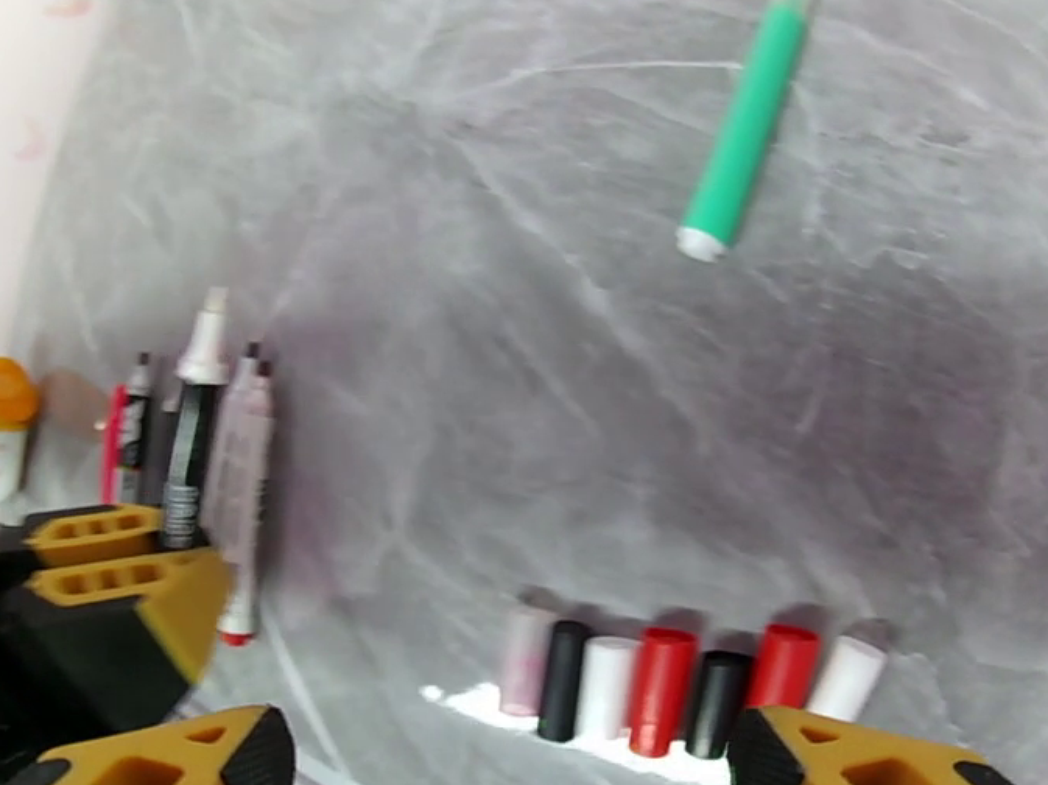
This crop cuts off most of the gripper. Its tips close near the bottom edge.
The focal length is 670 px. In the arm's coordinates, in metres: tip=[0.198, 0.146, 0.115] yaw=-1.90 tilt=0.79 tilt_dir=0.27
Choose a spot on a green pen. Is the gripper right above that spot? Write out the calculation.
Green pen: pixel (746, 114)
Spot straight below the gripper: (695, 634)
Offset right in the image ≈ 0.030 m
Offset up in the image ≈ 0.155 m
Image right, in the arm's axes = (cos(yaw), sin(yaw)) = (cos(-1.90), sin(-1.90)) = (-0.323, -0.946)
Image up, in the arm's axes = (-sin(yaw), cos(yaw)) = (0.946, -0.323)
Move = offset right · image right + offset up · image up = 0.030 · (-0.323, -0.946) + 0.155 · (0.946, -0.323) = (0.137, -0.078) m
New position = tip + move = (0.198, 0.146) + (0.137, -0.078) = (0.335, 0.068) m
Distance to move = √(0.137² + (-0.078)²) = 0.158 m
Lined up (within 0.02 m)? 0.158 ≥ 0.02, so no
